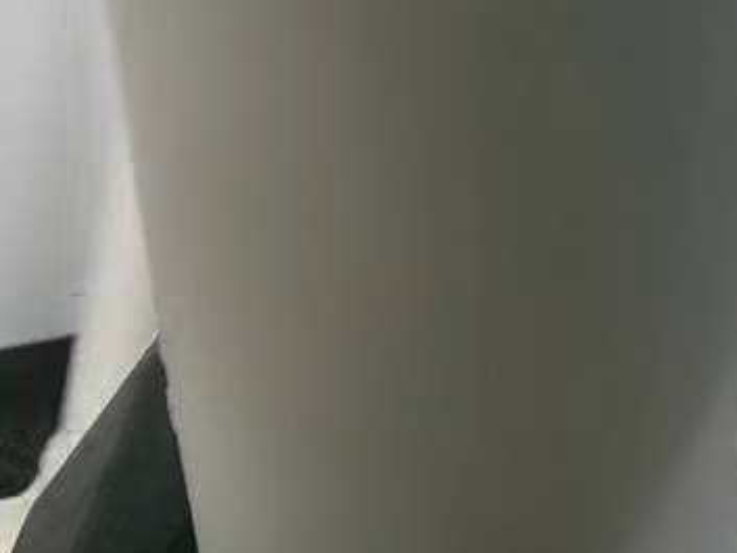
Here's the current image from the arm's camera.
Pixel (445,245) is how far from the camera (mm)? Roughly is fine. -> 52
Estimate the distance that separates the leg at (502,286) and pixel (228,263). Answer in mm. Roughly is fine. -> 19
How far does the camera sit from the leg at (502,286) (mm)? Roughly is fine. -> 53
